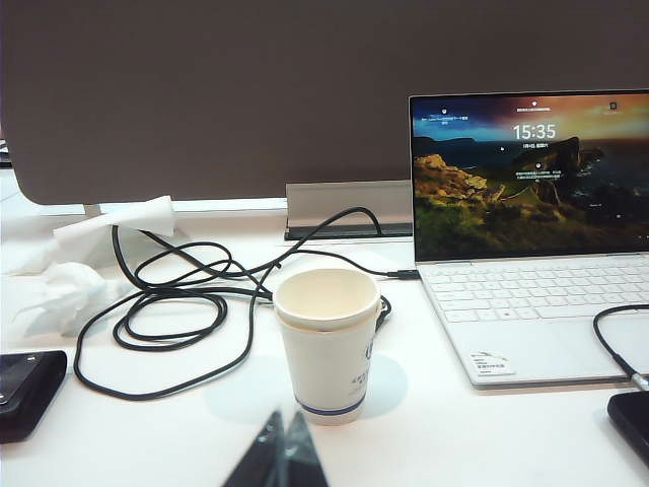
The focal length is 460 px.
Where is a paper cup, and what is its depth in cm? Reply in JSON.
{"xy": [327, 340], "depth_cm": 28.7}
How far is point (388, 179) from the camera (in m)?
0.733
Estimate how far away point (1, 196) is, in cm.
85.2
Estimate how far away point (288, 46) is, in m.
0.649
